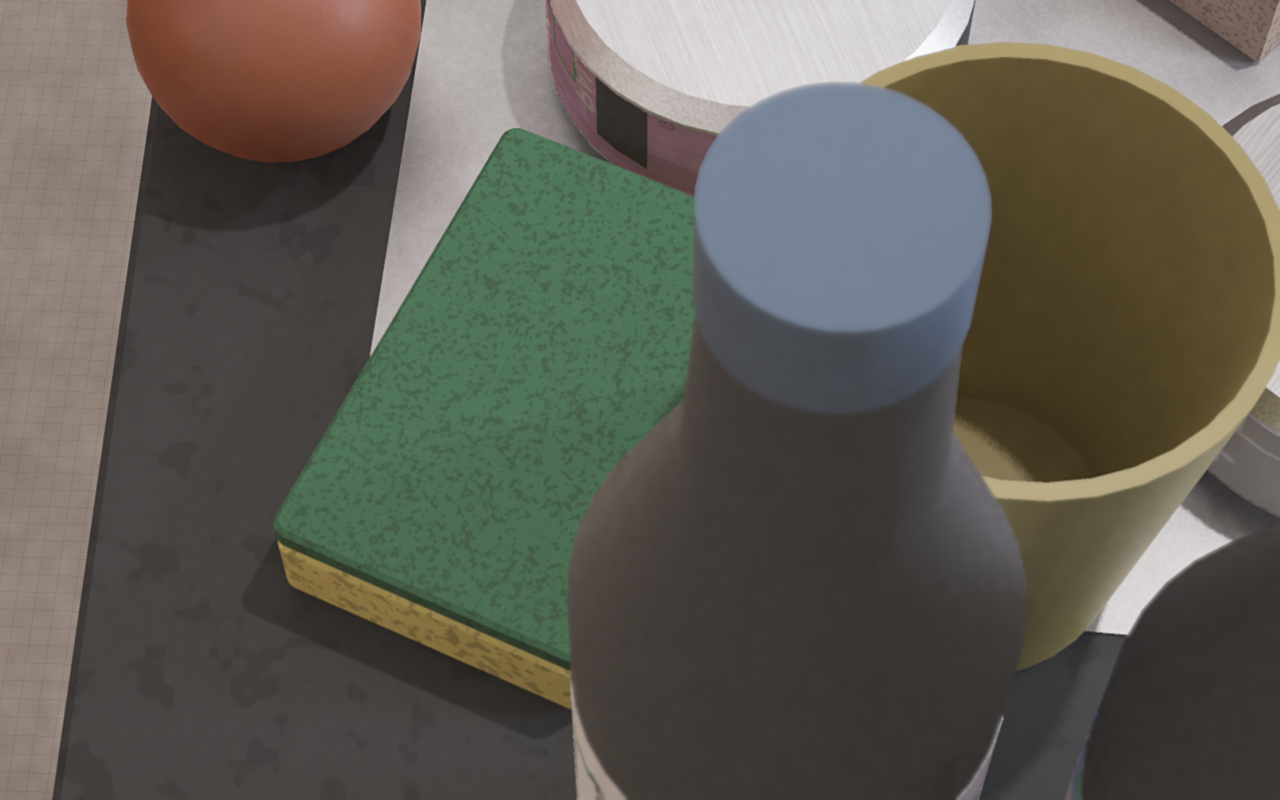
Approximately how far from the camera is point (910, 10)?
536 millimetres

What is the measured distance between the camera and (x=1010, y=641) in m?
0.36

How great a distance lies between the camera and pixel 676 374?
1.672 feet

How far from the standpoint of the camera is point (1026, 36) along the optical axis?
57.6 centimetres

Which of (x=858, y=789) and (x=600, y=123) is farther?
(x=600, y=123)

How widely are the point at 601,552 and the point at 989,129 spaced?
14.7 centimetres

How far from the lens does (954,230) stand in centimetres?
28.2

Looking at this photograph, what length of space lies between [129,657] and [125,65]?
85.5 centimetres

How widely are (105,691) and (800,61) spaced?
0.17 m

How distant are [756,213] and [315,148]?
267 mm

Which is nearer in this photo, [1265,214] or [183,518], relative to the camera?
[1265,214]

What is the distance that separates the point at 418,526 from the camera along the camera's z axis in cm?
49.5

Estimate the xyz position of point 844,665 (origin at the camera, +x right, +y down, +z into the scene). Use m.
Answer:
(0.024, 0.032, 0.334)

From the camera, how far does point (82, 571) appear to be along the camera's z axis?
1.20m

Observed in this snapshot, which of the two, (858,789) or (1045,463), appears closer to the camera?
(858,789)

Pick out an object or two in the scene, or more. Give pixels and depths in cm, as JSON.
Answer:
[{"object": "bottle", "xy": [807, 488], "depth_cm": 30.6}]

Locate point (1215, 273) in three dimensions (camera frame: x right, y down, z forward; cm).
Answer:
(9.5, -2.1, 46.0)

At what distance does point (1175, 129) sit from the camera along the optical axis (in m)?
0.45
